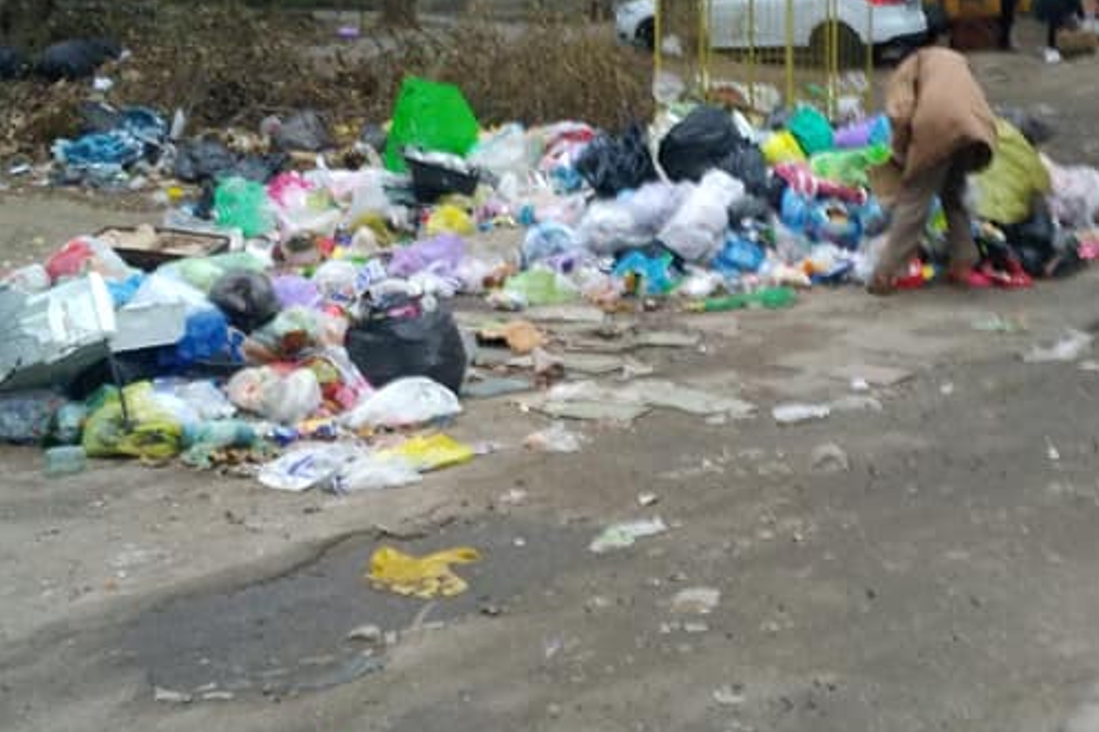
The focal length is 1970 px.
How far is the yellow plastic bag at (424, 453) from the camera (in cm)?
725.4
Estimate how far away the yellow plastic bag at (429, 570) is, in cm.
592.2
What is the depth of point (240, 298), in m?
8.430
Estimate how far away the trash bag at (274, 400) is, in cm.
773.4
